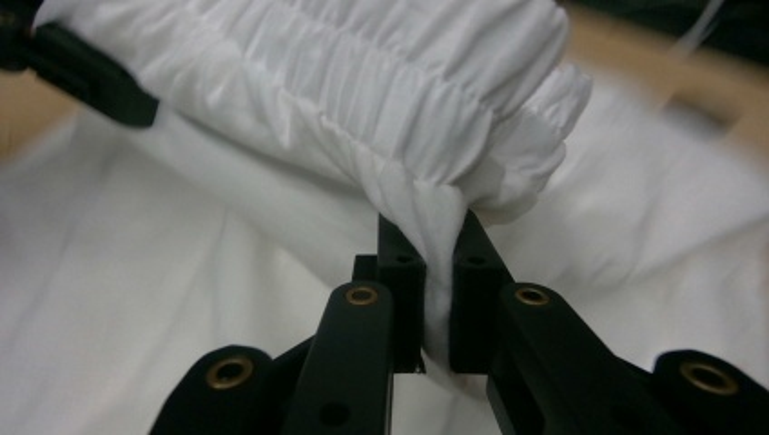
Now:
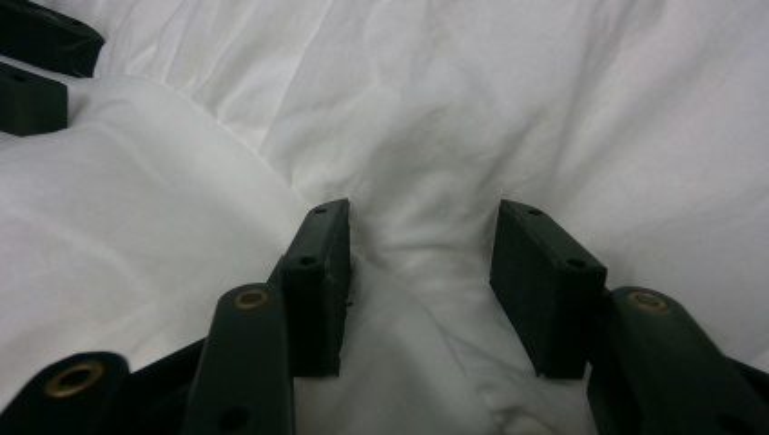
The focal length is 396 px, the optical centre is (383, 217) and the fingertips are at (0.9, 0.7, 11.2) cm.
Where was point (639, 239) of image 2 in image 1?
[607, 245]
